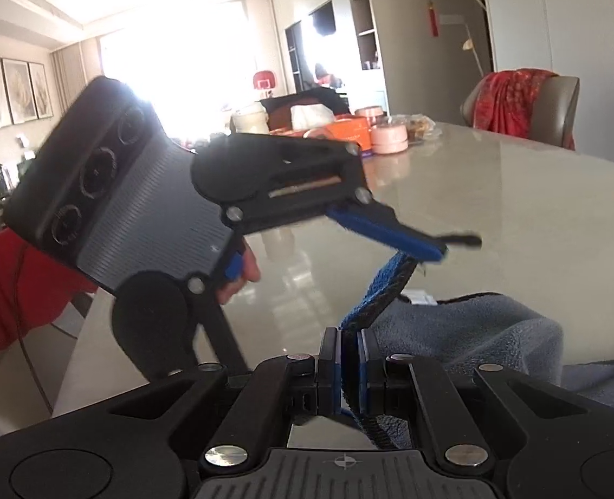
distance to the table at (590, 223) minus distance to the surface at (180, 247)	21.7 cm
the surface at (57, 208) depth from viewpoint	14.8 cm
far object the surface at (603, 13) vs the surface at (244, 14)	the surface at (244, 14)
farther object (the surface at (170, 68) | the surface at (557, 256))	the surface at (170, 68)
